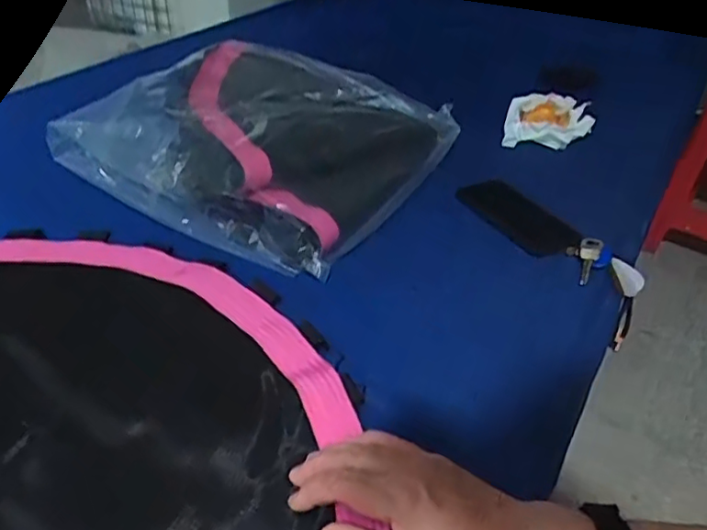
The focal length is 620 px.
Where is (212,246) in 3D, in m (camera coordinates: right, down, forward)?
(-0.158, -0.021, 0.696)

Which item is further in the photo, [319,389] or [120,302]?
[120,302]

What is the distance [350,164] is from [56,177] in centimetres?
36.9

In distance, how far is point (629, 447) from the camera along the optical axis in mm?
1318

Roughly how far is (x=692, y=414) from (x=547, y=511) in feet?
3.909

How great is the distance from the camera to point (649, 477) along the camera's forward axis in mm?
1288

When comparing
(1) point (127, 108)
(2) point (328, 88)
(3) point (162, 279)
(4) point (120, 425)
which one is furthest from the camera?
(2) point (328, 88)

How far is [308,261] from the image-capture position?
0.658m

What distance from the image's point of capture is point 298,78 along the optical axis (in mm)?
866

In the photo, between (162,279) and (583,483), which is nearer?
(162,279)

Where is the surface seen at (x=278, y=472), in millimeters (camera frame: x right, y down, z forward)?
(-57, 158, 472)

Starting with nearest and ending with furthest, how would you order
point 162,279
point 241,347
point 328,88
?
point 241,347 < point 162,279 < point 328,88

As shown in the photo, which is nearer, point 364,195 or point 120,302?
point 120,302

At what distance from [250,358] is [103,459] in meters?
0.157

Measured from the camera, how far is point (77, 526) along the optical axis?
1.394ft

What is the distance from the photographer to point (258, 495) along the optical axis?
456 mm

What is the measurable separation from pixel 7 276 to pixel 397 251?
43.0 cm

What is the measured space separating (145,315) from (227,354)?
0.099 m

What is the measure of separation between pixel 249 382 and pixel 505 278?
0.354m

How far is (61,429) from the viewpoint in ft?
1.599

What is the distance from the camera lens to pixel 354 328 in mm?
741

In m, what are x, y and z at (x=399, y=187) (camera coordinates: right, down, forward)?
(0.066, -0.110, 0.878)

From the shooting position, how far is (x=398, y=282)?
0.765 metres
